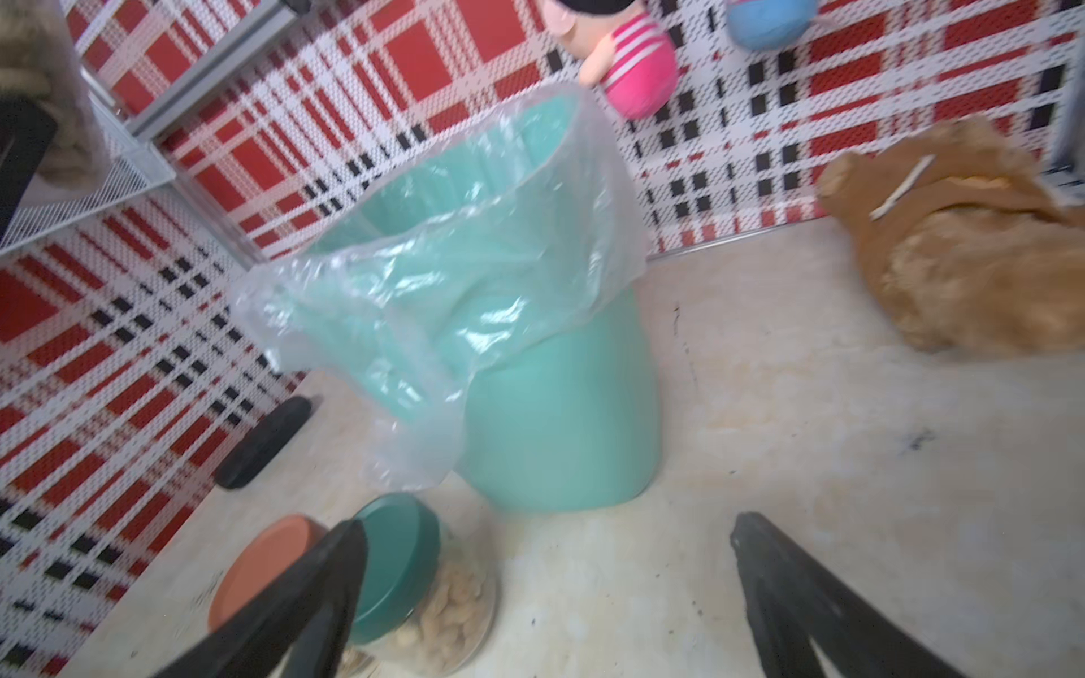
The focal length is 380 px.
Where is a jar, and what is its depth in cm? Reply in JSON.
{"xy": [427, 601], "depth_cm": 24.5}
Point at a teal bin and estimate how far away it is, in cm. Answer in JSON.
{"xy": [461, 298], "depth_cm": 17.8}
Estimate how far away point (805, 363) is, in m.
0.34
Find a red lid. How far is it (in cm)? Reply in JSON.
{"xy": [295, 533], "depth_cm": 29.3}
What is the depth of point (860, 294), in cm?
37.2
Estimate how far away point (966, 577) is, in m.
0.21
